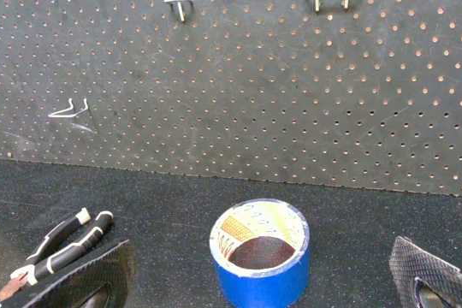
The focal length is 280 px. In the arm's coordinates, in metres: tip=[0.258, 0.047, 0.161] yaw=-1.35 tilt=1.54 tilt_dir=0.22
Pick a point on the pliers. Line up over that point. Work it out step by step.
Pliers: at (65, 251)
Where the gripper would land: below the image
Error right in the image ≈ -0.225 m
Error up in the image ≈ 0.133 m
Image right, in the arm's axes = (cos(yaw), sin(yaw)) = (cos(-1.35), sin(-1.35)) = (0.219, -0.976)
Image up, in the arm's axes = (-sin(yaw), cos(yaw)) = (0.976, 0.219)
Move = error right · image right + error up · image up = -0.225 · (0.219, -0.976) + 0.133 · (0.976, 0.219) = (0.081, 0.249) m
New position = tip + move = (0.258, 0.047) + (0.081, 0.249) = (0.339, 0.296) m
Distance to move = √(0.081² + 0.249²) = 0.262 m
Lined up to begin with (within 0.02 m)? 0.262 ≥ 0.02, so no
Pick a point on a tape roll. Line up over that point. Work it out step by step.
Tape roll: at (260, 251)
Where the gripper would land: below the image
Error right in the image ≈ -0.016 m
Error up in the image ≈ 0.132 m
Image right, in the arm's axes = (cos(yaw), sin(yaw)) = (cos(-1.35), sin(-1.35)) = (0.219, -0.976)
Image up, in the arm's axes = (-sin(yaw), cos(yaw)) = (0.976, 0.219)
Move = error right · image right + error up · image up = -0.016 · (0.219, -0.976) + 0.132 · (0.976, 0.219) = (0.125, 0.045) m
New position = tip + move = (0.258, 0.047) + (0.125, 0.045) = (0.383, 0.092) m
Distance to move = √(0.125² + 0.045²) = 0.133 m
Lined up to begin with (within 0.02 m)? 0.133 ≥ 0.02, so no
